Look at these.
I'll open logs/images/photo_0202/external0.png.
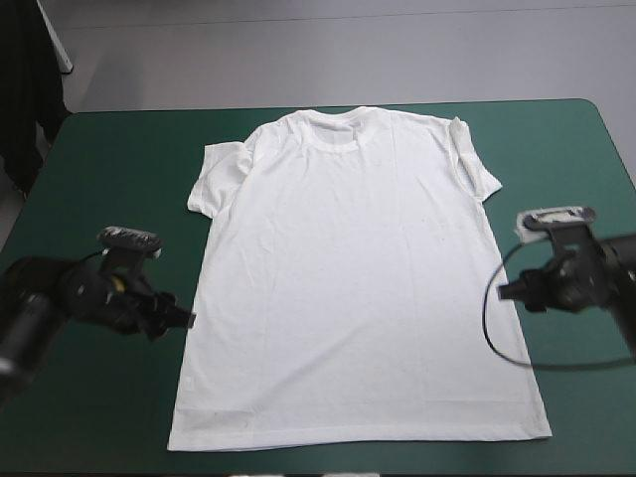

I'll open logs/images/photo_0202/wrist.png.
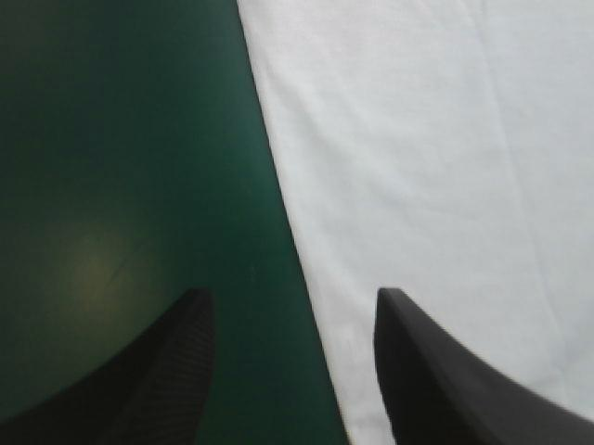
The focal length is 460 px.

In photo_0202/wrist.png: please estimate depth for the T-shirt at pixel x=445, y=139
24.9 centimeters
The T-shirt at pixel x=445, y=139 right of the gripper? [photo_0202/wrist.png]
yes
